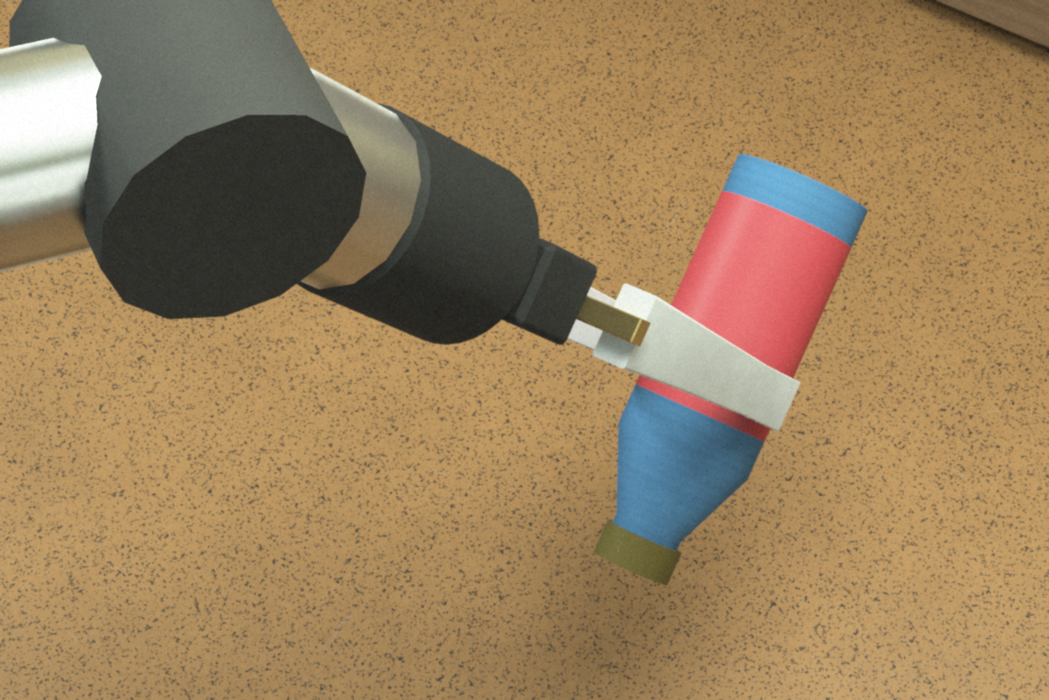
From where the picture was taken, the bottle near x=757, y=306 is about 0.866 m away.
From where the picture was taken, pixel x=185, y=177 is about 0.623 m away.
From where the picture was taken, pixel x=272, y=394 is about 1.100 m away.
From where the picture was taken, pixel x=630, y=556 is about 0.878 m away.
